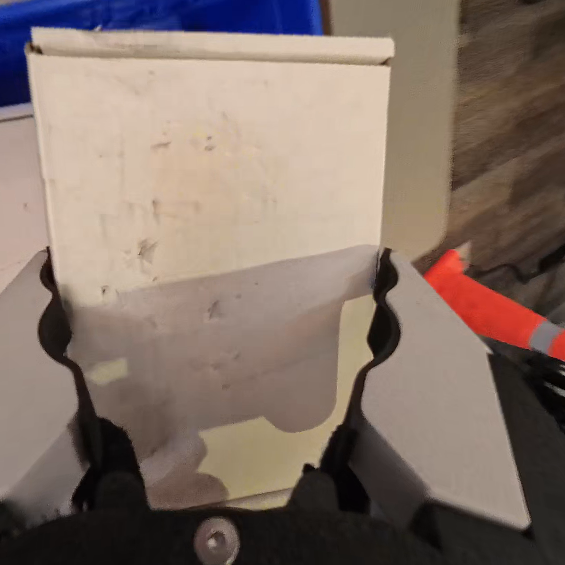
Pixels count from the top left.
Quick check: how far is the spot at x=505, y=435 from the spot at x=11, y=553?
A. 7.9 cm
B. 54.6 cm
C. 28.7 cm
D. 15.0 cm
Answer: A. 7.9 cm
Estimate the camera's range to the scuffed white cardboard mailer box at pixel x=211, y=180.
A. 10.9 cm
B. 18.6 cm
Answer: A. 10.9 cm
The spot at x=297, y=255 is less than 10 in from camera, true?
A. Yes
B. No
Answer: A. Yes
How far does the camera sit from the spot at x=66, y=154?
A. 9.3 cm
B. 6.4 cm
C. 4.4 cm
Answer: A. 9.3 cm
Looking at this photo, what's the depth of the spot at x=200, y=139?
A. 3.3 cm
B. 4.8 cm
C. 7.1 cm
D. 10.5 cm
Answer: D. 10.5 cm
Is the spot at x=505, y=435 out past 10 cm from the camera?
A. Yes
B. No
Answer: B. No
